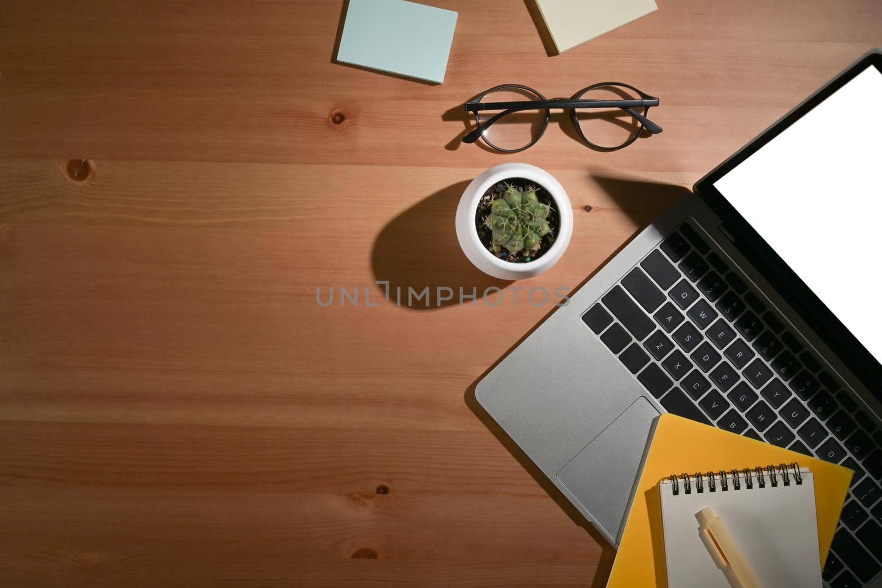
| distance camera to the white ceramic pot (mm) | 438 |
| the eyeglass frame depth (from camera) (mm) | 488 |
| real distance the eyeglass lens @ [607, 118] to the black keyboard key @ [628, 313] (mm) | 143 |
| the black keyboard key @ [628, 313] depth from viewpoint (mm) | 484 |
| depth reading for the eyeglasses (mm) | 506 |
